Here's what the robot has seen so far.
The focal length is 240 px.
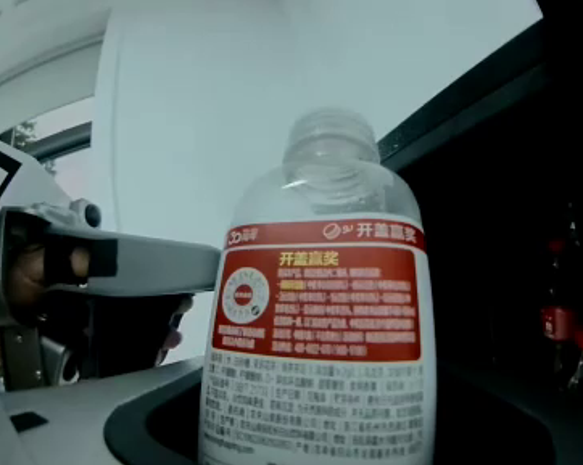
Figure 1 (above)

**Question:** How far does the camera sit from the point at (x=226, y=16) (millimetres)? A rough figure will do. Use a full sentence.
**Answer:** The distance from the camera to the point at (x=226, y=16) is 1031 mm.

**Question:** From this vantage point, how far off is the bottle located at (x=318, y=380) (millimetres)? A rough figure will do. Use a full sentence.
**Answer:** From the viewpoint of this photo, the bottle located at (x=318, y=380) is 63 mm away.

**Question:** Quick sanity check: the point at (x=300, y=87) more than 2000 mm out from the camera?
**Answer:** no

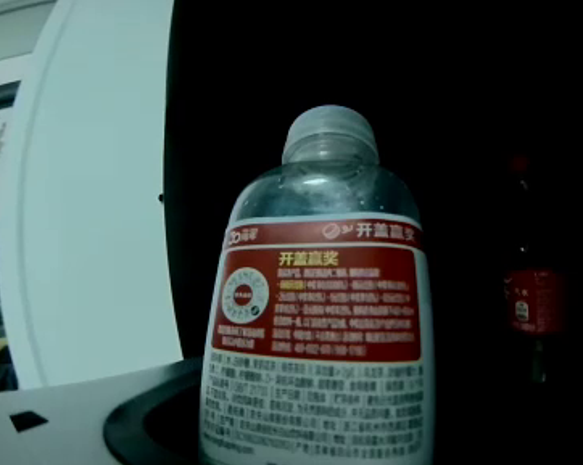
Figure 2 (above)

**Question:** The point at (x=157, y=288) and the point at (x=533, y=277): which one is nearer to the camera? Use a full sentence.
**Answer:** Comparing the point at (x=157, y=288) with the point at (x=533, y=277), the nearer to the camera is the point at (x=533, y=277).

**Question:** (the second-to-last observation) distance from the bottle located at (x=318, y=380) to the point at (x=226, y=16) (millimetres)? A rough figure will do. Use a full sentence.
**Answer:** The bottle located at (x=318, y=380) and the point at (x=226, y=16) sit about 1571 mm from each other.

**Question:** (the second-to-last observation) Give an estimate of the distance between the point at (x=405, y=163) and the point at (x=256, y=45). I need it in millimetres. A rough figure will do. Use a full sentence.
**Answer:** As the crow flies, the point at (x=405, y=163) to the point at (x=256, y=45) is 1238 mm.

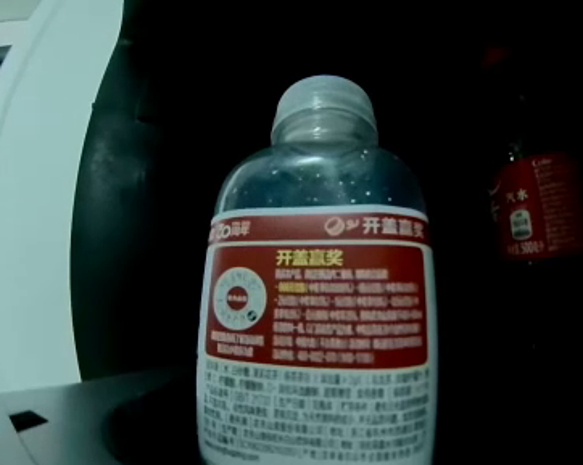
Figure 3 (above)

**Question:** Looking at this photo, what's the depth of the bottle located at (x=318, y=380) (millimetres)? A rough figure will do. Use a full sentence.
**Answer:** From where the picture was taken, the bottle located at (x=318, y=380) is about 65 mm away.

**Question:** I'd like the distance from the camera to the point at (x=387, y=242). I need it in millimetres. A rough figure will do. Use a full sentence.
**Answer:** In this image, the depth of the point at (x=387, y=242) is roughly 74 mm.

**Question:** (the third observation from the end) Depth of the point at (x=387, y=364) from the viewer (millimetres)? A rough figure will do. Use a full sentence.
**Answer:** The estimated depth of the point at (x=387, y=364) from the camera is 57 mm.

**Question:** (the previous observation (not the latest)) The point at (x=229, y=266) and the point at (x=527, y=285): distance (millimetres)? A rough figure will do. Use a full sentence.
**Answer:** The vector from the point at (x=229, y=266) to the point at (x=527, y=285) has a length of 172 mm.

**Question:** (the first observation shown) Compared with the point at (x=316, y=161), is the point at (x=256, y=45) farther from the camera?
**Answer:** yes

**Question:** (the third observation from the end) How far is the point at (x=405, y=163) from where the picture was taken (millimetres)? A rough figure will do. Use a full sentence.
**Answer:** Measured from the camera, the point at (x=405, y=163) is 172 mm away.

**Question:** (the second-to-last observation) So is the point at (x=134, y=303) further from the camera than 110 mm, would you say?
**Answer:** yes

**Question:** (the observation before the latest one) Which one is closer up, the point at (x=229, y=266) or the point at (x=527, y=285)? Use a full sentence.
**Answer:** From the camera's viewpoint, the closer of the point at (x=229, y=266) and the point at (x=527, y=285) is the point at (x=229, y=266).

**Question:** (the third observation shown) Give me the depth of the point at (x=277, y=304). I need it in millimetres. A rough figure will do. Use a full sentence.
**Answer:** The camera's distance to the point at (x=277, y=304) comes out to 76 mm.

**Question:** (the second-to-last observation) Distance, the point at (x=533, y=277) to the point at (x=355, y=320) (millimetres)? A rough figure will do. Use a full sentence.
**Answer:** Between the point at (x=533, y=277) and the point at (x=355, y=320), the distance is 138 mm.

